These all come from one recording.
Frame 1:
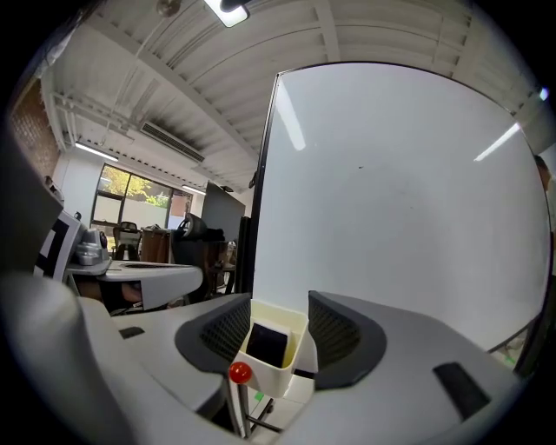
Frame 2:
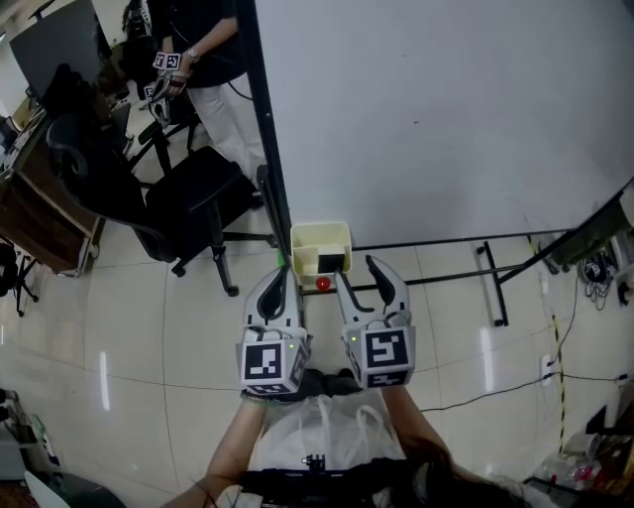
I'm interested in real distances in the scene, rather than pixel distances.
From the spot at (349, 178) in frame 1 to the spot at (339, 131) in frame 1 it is 11.3 centimetres.
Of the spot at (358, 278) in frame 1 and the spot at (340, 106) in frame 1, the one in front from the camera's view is the spot at (358, 278) in frame 1.
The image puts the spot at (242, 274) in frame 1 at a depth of 24.9 centimetres.
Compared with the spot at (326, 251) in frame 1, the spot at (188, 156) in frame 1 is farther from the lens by 215.0 centimetres.
